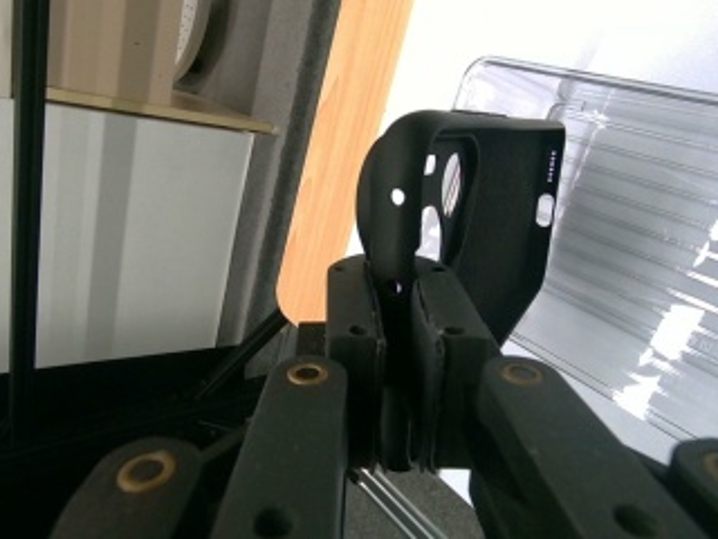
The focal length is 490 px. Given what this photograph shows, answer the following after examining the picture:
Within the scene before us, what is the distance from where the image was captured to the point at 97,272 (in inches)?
49.92

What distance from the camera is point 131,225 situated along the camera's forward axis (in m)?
1.275

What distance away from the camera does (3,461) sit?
0.965 metres

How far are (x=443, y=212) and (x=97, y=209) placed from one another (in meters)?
1.275

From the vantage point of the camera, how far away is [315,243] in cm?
42.1

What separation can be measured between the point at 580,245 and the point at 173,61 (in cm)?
124.3

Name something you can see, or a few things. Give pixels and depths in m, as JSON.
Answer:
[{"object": "black phone case", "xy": [490, 207], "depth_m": 0.150}, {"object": "tray", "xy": [678, 259], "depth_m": 0.215}]

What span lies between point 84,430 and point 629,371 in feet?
3.901

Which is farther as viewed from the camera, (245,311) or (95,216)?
(245,311)

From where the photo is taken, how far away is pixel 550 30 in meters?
0.251

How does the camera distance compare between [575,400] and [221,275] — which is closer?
[575,400]

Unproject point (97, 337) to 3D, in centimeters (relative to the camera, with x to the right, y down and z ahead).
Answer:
(-74.4, 19.5, 134.7)

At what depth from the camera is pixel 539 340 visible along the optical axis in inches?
10.32

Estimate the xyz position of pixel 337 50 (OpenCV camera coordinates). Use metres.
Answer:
(-0.018, -0.174, 0.386)

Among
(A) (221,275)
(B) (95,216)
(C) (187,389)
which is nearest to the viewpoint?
(B) (95,216)

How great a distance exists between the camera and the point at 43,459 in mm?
1019

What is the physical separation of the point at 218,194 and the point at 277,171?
0.627 ft

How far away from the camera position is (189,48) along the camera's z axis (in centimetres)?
161.8
